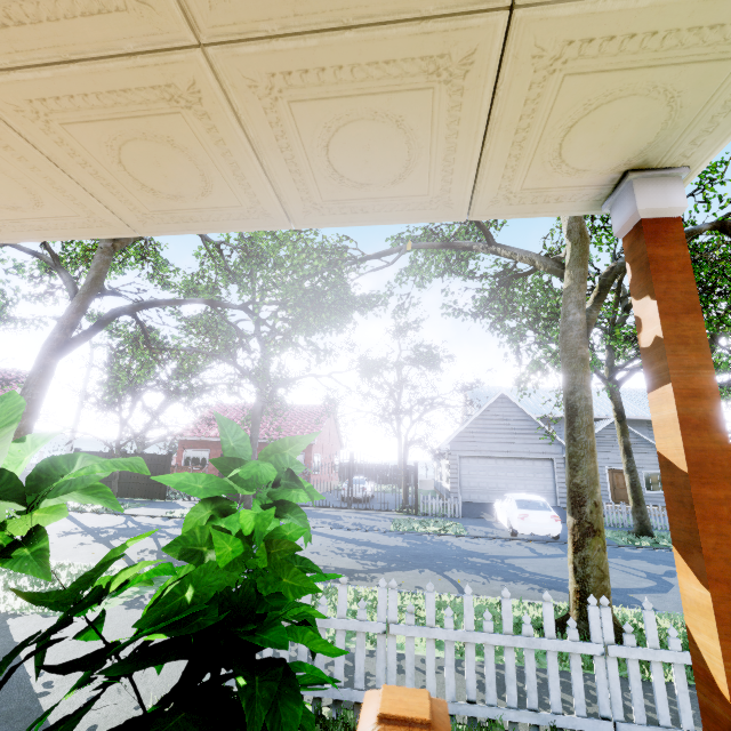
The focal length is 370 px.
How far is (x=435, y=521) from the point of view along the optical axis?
1630 cm

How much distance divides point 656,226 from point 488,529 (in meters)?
15.9

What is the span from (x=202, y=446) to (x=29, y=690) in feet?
79.6

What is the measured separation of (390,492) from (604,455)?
16.0 meters

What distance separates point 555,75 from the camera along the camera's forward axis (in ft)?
4.19

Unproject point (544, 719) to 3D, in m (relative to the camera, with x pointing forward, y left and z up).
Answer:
(3.27, -1.60, -3.16)

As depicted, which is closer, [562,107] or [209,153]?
[562,107]

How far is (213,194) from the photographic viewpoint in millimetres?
1919

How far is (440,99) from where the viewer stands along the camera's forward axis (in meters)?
1.38

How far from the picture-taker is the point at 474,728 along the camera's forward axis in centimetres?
324

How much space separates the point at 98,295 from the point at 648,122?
1338cm

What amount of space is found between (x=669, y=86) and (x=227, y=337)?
684 inches

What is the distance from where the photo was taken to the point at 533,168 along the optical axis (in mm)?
1673

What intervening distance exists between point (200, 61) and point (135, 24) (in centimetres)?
20

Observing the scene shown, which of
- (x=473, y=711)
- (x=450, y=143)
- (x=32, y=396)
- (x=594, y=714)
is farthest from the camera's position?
(x=32, y=396)

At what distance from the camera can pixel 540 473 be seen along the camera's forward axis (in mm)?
19734

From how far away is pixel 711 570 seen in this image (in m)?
1.26

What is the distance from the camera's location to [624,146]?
1.54 metres

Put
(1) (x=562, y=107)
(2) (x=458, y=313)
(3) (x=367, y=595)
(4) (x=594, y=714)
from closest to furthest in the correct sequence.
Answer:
(1) (x=562, y=107), (4) (x=594, y=714), (3) (x=367, y=595), (2) (x=458, y=313)

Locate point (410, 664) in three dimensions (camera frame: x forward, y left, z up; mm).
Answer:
(3520, -434, -2876)

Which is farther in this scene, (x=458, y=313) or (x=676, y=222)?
(x=458, y=313)

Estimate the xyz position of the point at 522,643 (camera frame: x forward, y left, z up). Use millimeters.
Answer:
(3438, -1477, -2616)

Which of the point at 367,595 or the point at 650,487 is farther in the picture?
the point at 650,487
